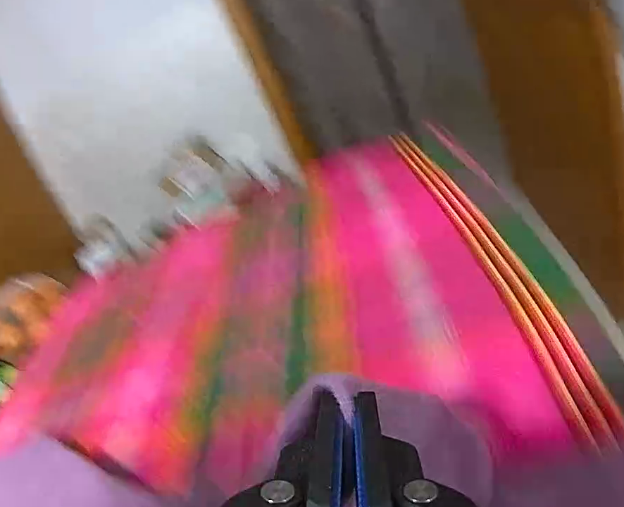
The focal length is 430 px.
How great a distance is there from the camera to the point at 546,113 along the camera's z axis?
3.500ft

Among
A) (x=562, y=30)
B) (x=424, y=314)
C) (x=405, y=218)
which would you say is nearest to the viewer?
(x=424, y=314)

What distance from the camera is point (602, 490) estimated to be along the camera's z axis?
14.0 centimetres

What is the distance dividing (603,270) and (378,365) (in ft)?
3.38

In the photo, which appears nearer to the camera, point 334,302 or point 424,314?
point 424,314

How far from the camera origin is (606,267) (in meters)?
0.96

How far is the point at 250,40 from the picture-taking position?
4.348 ft

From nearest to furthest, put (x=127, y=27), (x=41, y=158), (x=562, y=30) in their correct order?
(x=562, y=30) → (x=127, y=27) → (x=41, y=158)

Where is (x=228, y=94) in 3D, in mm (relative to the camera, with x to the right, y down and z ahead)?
(-297, -557, 1426)

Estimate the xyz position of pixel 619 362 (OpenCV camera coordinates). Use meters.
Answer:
(0.178, 0.061, 0.199)

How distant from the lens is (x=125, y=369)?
1.444ft

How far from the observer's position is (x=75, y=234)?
5.354ft

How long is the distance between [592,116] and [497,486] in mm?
910

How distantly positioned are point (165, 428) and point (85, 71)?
1510mm

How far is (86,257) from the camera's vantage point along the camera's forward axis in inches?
62.09

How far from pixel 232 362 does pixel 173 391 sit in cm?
6.3

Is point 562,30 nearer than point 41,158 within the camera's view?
Yes

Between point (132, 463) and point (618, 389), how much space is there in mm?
355

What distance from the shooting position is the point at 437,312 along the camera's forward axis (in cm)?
30.8

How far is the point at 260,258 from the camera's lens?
20.55 inches

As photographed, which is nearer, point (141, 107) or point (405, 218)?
point (405, 218)

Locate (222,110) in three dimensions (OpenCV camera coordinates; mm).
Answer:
(-322, -506, 1452)

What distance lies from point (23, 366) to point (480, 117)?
5.972 feet
